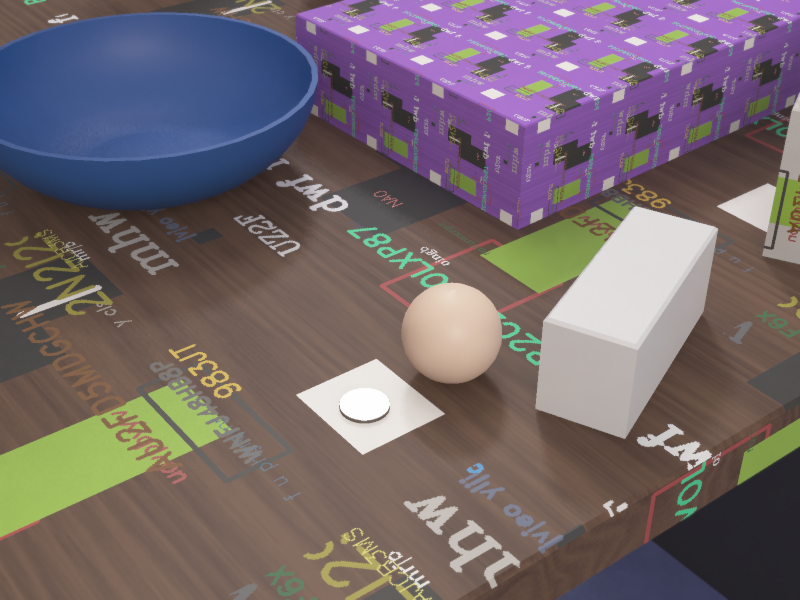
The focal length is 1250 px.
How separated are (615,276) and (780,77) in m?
0.271

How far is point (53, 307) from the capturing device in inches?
21.28

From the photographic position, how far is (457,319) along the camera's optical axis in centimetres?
47.4

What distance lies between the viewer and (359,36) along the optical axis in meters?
0.652

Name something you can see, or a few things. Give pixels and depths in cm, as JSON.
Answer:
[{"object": "block", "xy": [624, 321], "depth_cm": 45.9}, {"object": "coin", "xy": [364, 405], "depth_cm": 48.4}]

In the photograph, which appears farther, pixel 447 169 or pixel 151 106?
pixel 151 106

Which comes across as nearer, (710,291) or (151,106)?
(710,291)

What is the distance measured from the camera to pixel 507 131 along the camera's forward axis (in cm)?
57.7

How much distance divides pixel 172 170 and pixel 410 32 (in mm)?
170

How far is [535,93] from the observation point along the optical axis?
595 millimetres

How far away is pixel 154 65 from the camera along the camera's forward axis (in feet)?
2.272

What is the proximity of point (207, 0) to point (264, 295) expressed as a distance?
364 mm

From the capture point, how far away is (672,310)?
0.481m

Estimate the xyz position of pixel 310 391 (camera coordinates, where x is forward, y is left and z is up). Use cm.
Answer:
(49.4, 3.5, -3.6)

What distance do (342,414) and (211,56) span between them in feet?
0.943

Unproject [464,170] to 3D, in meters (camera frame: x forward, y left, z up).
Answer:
(0.612, -0.032, 0.064)

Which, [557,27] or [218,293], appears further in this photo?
[557,27]

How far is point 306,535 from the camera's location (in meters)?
0.428
